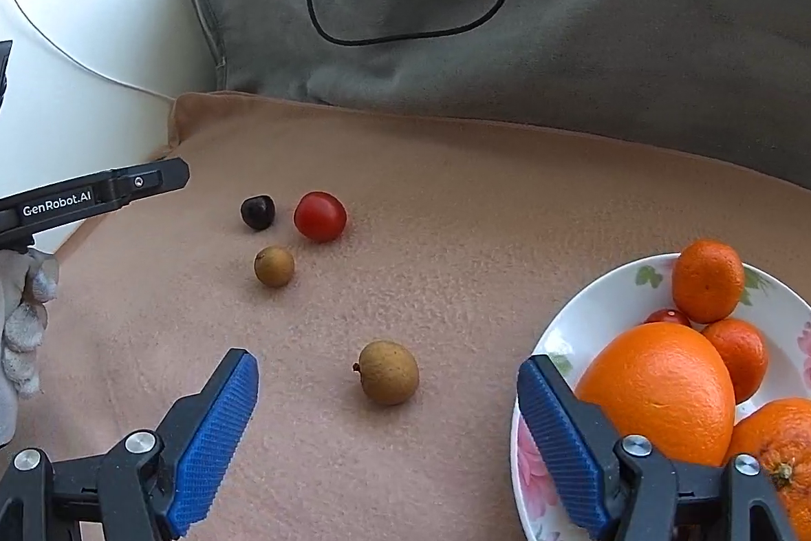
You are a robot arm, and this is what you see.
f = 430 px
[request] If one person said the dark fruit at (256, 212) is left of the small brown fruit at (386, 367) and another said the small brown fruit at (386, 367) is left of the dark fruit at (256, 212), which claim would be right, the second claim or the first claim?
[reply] the first claim
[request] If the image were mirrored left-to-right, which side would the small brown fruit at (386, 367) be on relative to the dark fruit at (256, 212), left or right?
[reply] left
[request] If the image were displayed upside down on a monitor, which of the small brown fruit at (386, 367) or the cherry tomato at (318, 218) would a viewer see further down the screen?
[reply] the cherry tomato
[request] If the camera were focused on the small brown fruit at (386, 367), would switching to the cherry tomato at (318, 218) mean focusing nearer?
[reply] no
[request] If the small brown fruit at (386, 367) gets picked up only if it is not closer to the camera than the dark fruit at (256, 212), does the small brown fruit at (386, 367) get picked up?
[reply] no
